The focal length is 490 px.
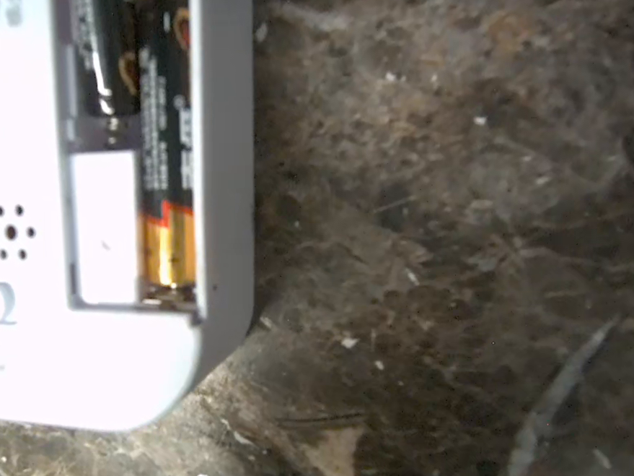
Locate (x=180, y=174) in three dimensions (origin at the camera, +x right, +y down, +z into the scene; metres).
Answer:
(-0.022, -0.009, 0.077)

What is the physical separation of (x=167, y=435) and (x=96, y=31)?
0.310 feet

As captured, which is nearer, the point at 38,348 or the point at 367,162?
the point at 38,348

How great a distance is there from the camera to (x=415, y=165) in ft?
0.384

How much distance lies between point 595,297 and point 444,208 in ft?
0.111

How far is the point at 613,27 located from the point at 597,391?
0.068 meters

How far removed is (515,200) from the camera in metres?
0.116

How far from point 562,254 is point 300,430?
0.067 meters

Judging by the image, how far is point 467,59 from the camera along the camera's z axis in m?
0.116

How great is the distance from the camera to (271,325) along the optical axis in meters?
0.120

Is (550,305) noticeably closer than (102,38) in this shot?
No

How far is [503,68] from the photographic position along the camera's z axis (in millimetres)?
116

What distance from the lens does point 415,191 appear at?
0.117m

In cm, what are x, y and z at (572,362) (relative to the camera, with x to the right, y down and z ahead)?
(5.2, 2.5, 11.7)

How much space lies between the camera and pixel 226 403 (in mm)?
121

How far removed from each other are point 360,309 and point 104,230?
0.210 ft

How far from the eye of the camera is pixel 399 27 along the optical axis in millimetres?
116

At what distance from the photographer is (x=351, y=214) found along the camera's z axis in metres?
0.118

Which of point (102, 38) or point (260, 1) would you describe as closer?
point (102, 38)

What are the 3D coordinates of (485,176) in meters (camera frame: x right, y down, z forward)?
(0.033, -0.011, 0.117)

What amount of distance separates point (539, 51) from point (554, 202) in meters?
0.028
